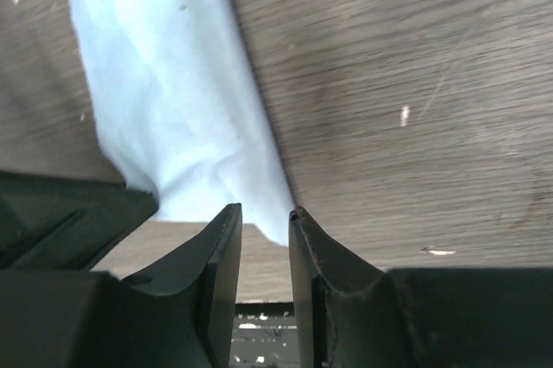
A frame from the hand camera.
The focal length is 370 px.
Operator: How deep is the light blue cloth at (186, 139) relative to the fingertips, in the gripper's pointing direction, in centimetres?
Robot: 4.3
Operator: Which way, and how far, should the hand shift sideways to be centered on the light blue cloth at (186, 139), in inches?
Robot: 1.5 left
